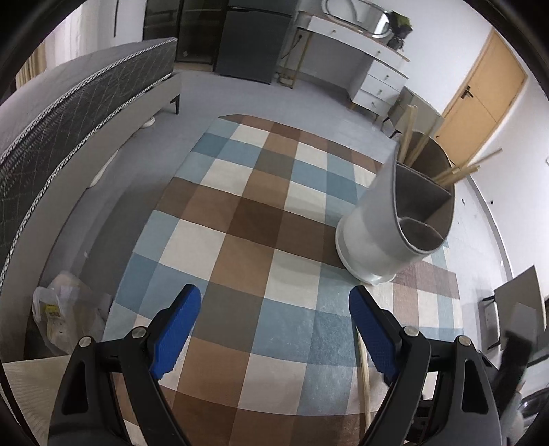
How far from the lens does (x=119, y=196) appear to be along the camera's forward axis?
2.007 feet

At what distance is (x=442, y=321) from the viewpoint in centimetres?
27.0

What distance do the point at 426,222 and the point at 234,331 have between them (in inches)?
10.62

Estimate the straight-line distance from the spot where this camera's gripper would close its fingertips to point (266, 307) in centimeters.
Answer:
10.4

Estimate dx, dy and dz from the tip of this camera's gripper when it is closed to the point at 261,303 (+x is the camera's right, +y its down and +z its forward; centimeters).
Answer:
(-1.3, 4.1, 9.4)

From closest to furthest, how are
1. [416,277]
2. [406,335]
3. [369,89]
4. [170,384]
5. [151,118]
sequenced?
[406,335], [170,384], [416,277], [151,118], [369,89]

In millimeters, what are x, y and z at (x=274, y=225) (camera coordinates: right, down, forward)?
(1, -11, 282)

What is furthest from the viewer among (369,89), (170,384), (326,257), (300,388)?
(369,89)

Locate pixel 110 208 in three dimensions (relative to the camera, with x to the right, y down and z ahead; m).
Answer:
(-0.577, -0.092, 0.581)

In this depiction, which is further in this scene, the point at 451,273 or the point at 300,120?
the point at 300,120

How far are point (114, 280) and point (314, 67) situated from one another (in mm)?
2313

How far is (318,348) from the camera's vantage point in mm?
212

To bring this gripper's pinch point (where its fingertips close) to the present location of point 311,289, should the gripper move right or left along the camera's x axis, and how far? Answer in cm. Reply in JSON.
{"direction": "right", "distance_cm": 4.5}

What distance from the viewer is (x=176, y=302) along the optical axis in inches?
3.59

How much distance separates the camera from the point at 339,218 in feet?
1.05

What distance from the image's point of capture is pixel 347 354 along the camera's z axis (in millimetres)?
214

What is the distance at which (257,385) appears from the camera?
176mm

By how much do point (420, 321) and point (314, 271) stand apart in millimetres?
208

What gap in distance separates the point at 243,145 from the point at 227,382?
35.6 cm

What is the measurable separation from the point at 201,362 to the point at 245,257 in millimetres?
131

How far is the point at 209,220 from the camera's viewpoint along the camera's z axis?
260mm

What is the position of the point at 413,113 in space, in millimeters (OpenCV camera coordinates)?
(132, -114, 143)

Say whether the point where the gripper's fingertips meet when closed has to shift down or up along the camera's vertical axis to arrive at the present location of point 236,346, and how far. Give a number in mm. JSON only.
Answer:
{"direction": "down", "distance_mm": 80}

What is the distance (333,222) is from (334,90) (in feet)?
6.97

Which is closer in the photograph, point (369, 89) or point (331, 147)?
point (331, 147)

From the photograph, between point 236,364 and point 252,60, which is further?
point 252,60

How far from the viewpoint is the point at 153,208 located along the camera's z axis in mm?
630
